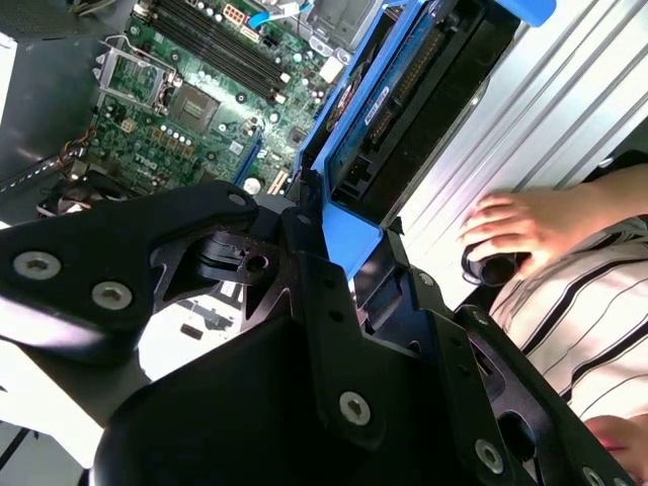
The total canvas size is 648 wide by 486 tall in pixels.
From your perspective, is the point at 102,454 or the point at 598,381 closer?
the point at 102,454

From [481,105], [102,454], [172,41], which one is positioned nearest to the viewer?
[102,454]

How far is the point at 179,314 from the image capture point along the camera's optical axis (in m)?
0.414

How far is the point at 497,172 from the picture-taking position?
47.3 cm

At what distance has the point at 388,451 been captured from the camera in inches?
2.55

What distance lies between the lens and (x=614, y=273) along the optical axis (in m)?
0.566

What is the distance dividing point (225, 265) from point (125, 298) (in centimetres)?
4.0

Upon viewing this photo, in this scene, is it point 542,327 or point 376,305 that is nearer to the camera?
point 376,305

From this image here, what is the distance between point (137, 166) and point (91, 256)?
0.437m

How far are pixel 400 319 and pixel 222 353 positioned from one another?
2.35 inches

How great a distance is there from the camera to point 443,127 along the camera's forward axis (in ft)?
0.424

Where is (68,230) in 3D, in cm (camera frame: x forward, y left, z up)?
(7.3, 4.6, 0.2)

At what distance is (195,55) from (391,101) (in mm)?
337

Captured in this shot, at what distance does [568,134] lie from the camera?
44.8 centimetres

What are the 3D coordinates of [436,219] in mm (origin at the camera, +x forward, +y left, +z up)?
(505, -144, 27)

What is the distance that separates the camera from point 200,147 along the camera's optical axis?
45.0 centimetres

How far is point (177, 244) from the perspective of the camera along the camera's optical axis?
88mm

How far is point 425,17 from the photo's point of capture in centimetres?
12.6

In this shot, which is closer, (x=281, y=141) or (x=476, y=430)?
(x=476, y=430)

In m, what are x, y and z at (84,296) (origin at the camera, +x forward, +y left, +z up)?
(0.063, 0.038, -0.009)

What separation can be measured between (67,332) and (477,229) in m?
0.469

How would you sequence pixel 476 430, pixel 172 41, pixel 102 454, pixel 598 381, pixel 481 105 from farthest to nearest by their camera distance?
pixel 598 381, pixel 481 105, pixel 172 41, pixel 476 430, pixel 102 454

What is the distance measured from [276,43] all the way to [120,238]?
0.362 metres
